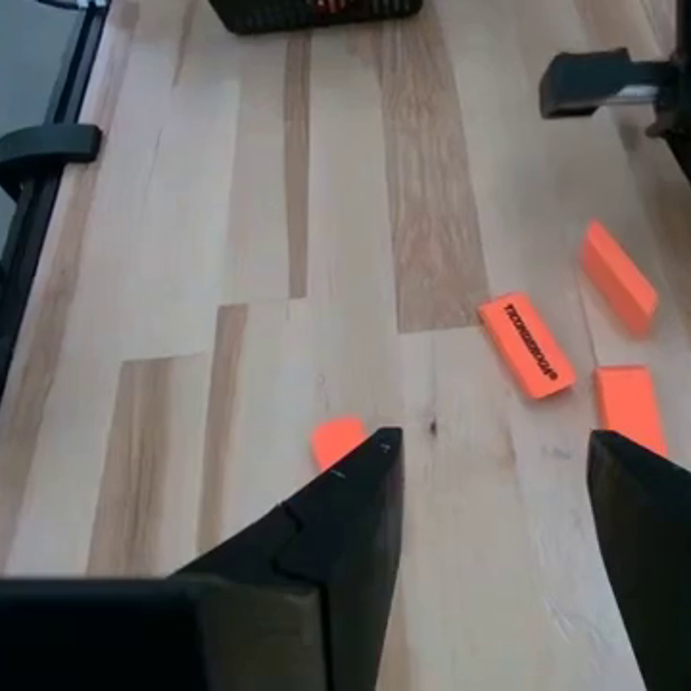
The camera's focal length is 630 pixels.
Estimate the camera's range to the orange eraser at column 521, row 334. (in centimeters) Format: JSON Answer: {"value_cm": 27.9}
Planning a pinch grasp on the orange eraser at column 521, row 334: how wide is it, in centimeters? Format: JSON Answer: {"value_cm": 2.3}
